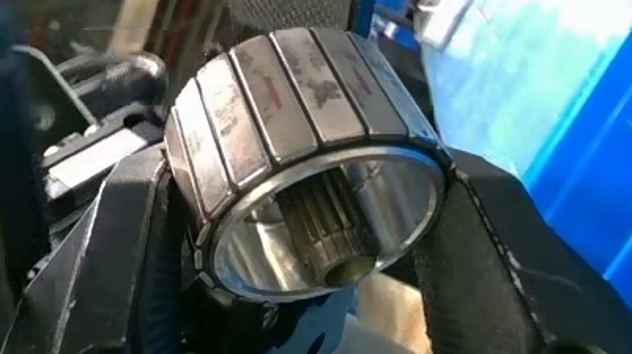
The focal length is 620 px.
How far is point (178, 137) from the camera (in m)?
0.083
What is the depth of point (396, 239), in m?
0.084
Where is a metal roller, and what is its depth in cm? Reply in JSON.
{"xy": [306, 159], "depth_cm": 7.1}
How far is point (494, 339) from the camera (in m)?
0.067
